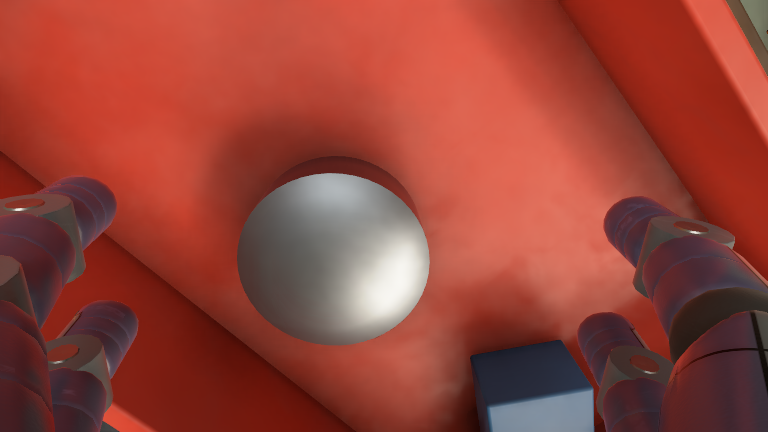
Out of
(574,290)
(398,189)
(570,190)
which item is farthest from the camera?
(574,290)

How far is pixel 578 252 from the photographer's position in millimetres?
266

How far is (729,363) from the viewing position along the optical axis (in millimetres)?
64

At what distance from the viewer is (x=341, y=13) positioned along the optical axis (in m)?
0.215

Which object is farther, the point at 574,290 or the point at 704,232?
the point at 574,290

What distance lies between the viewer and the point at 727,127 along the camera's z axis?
0.564 ft

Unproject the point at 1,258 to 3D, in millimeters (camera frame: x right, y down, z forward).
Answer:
(-70, 8, 82)

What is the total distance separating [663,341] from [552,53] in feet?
0.662

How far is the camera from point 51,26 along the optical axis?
0.213 meters

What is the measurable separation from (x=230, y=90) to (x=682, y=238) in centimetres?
20.3

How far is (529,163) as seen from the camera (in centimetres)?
24.5

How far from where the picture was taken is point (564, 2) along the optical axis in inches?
8.34

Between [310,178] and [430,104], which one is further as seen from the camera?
[430,104]

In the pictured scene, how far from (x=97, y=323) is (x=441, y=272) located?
17.8 centimetres

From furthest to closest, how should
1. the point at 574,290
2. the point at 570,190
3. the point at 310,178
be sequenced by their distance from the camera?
1. the point at 574,290
2. the point at 570,190
3. the point at 310,178

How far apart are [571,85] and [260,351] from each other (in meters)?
0.238

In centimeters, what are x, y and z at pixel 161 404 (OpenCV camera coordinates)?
(-10.3, 8.7, 20.6)

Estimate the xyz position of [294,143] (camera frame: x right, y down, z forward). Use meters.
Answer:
(-0.047, -0.038, 0.237)

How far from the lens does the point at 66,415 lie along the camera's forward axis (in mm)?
106

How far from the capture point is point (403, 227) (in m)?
0.214

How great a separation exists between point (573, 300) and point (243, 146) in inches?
8.50

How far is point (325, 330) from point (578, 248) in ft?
0.508
